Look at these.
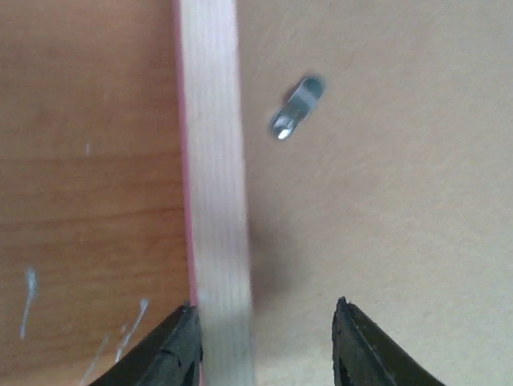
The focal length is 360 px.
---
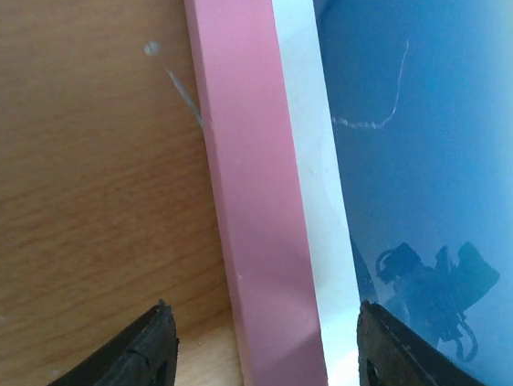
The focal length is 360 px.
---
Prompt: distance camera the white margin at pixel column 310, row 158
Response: approximately 11.4 cm

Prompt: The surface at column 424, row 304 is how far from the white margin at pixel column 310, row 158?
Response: approximately 6.6 cm

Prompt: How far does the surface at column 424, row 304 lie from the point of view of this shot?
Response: approximately 12.4 cm

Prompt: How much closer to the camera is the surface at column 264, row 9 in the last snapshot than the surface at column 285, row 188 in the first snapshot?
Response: 3.1 cm

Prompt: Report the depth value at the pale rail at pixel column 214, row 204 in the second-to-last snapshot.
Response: approximately 9.9 cm

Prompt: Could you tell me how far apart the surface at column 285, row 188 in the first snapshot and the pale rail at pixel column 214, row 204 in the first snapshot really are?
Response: approximately 3.1 cm

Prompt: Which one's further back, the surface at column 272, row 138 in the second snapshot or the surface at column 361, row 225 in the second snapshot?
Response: the surface at column 361, row 225 in the second snapshot

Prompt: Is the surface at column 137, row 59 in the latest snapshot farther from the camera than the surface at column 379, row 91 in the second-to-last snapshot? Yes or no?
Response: no

